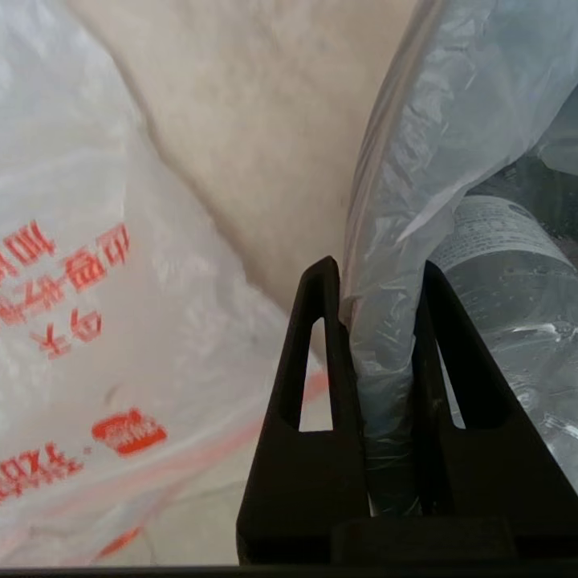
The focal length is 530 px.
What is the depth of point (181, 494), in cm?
40.9
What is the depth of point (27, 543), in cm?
38.1
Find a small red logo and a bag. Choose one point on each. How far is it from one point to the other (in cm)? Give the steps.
Small red logo: pixel (128, 432), depth: about 33.5 cm
Bag: pixel (46, 331), depth: about 34.2 cm
Offset in the image plane: about 8.4 cm
Depth offset = 34.2 - 33.5 = 0.7 cm
Straight-line distance = sqrt(offset in the image plane^2 + depth offset^2) = sqrt(8.4^2 + 0.7^2) = 8.4 cm
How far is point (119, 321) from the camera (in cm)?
34.0
